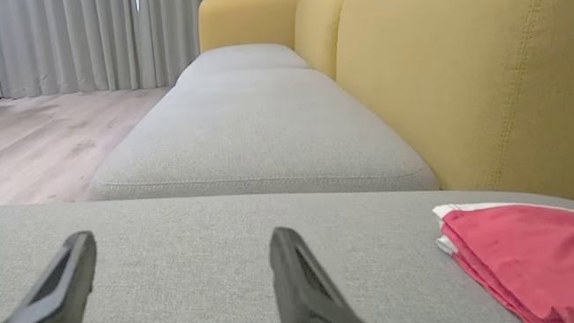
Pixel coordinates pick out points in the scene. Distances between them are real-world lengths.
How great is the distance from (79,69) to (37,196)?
250.8 cm

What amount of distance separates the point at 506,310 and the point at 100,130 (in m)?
2.382

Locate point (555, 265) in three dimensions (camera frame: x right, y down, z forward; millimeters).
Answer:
(168, 67, 316)

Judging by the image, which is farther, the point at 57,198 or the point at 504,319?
the point at 57,198

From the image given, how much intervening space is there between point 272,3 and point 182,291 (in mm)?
2698

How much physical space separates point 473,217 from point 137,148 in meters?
0.554

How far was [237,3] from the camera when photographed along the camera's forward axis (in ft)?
9.205

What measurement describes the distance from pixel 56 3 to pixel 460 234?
3938 millimetres

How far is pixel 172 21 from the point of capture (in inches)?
141.64

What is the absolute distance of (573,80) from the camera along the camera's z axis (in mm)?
609

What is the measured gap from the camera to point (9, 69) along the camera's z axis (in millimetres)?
3509

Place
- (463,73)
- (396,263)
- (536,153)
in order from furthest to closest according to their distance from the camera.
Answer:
(463,73)
(536,153)
(396,263)

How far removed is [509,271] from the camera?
323 millimetres

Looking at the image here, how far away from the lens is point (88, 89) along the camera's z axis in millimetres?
3659

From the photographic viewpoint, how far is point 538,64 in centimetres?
61.2

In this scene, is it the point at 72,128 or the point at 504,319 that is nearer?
the point at 504,319

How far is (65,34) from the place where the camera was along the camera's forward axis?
3510mm

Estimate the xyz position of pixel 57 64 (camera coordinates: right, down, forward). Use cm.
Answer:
(-197.6, -87.8, 356.5)

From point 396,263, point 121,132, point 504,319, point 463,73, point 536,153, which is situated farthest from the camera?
point 121,132

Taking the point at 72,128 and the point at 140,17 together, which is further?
the point at 140,17

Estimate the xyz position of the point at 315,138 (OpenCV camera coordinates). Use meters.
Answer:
(0.043, -0.037, 0.763)

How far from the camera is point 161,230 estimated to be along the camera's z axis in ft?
1.282

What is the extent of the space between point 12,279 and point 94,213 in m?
0.143
